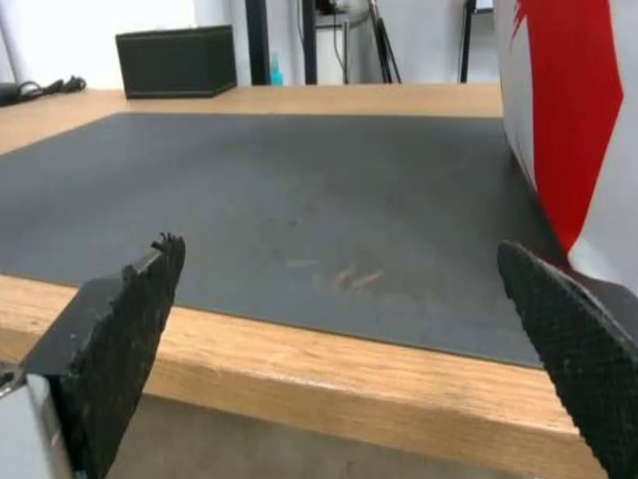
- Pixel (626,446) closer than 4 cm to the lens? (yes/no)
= No
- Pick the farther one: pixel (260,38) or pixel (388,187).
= pixel (260,38)
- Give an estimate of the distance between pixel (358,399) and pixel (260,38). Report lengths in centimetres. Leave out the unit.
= 87.8
